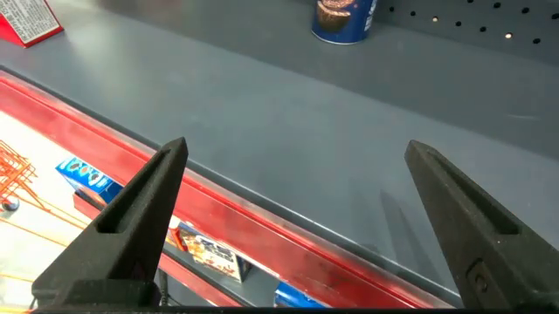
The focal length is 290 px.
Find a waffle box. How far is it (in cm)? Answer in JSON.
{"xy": [212, 254], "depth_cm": 48.9}
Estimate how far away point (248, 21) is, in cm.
33.8
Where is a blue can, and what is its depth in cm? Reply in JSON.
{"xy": [342, 22], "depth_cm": 30.9}
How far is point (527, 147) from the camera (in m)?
0.24
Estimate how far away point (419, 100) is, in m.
0.28
